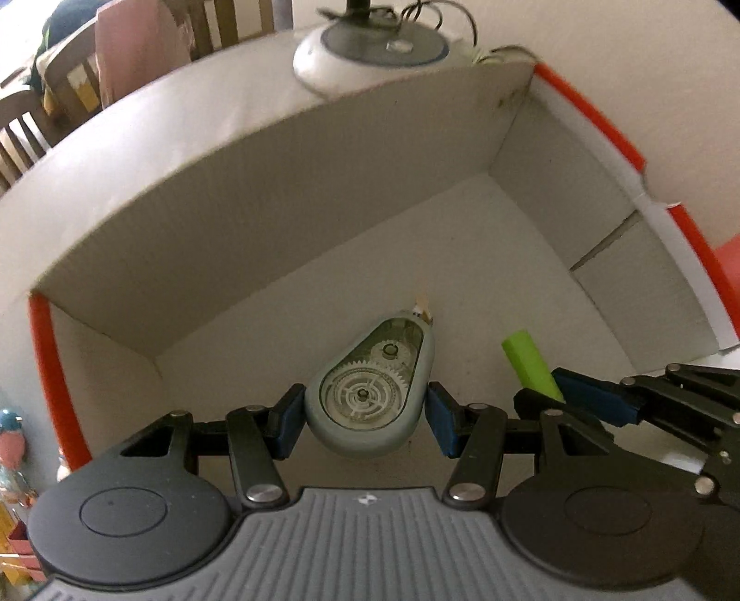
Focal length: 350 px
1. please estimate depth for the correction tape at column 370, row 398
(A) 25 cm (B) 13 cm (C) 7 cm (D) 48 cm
B
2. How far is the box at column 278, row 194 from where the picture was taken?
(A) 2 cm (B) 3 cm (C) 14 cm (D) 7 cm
C
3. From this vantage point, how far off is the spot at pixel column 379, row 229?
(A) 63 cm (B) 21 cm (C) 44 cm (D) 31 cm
B
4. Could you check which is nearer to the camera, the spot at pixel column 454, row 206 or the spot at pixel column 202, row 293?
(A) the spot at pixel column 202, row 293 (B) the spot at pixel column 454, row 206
A
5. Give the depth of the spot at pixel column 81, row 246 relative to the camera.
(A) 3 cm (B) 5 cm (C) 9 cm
C
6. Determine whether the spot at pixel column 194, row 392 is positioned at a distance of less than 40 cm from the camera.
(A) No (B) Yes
B
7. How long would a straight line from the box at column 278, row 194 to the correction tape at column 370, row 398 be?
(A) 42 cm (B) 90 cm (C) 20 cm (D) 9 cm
D
